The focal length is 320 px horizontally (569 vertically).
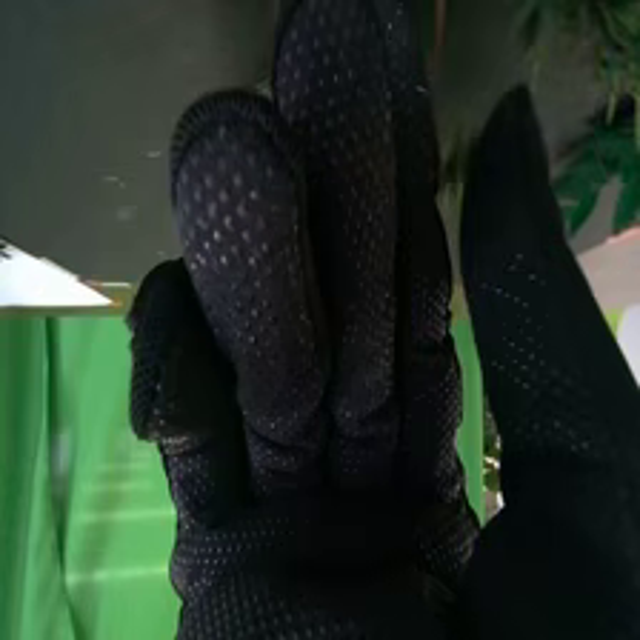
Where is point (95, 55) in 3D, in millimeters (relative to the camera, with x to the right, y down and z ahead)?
(-75, -49, 105)

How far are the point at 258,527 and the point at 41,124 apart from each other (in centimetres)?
13.0

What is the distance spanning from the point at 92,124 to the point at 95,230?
0.099 meters

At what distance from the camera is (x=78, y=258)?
0.243 metres

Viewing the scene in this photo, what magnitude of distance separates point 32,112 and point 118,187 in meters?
0.045

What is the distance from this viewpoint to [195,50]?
0.345 feet

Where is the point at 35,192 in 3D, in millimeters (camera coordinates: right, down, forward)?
(-152, -37, 169)

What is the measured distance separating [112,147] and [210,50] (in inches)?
2.50

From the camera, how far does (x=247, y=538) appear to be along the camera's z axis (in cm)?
7.3

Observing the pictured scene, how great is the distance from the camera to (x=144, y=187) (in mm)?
166

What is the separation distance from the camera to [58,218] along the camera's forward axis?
19.6 cm

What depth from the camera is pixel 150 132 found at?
0.134 meters

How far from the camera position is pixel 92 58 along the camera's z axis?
10.6 centimetres

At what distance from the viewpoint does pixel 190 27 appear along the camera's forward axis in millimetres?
100

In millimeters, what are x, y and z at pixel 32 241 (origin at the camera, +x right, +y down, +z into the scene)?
(-199, -29, 219)

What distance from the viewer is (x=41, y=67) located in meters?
0.109
